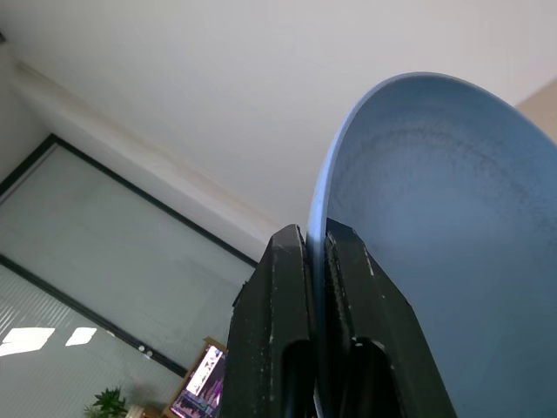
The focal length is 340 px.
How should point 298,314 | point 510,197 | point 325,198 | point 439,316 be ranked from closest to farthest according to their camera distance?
point 298,314, point 325,198, point 439,316, point 510,197

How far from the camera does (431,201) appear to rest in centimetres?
15.4

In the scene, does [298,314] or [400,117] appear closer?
[298,314]

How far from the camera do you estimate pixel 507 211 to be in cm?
17.4

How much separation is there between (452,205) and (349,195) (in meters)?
0.068

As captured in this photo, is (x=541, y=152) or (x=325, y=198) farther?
(x=541, y=152)

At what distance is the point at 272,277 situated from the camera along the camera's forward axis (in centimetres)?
6.9

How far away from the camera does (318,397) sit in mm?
68

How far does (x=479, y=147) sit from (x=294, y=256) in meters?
0.142

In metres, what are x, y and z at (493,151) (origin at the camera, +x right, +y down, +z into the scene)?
(0.110, -0.029, 0.171)

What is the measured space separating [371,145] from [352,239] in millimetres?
69

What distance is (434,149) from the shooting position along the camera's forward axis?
15.8 centimetres

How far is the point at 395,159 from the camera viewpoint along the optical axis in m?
0.145

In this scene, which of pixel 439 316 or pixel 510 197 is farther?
pixel 510 197

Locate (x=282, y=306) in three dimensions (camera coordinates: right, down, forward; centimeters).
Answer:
(0.2, 1.8, 6.3)

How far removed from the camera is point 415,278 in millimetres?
131

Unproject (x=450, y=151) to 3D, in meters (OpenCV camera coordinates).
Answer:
(0.084, -0.027, 0.162)

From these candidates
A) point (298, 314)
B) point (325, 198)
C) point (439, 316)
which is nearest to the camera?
point (298, 314)

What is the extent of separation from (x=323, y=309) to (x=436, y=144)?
0.388 feet

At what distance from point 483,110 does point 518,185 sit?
0.046 metres

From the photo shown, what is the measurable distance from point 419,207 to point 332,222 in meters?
0.080

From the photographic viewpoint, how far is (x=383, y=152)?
5.53 inches

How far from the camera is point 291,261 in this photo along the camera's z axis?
0.236ft
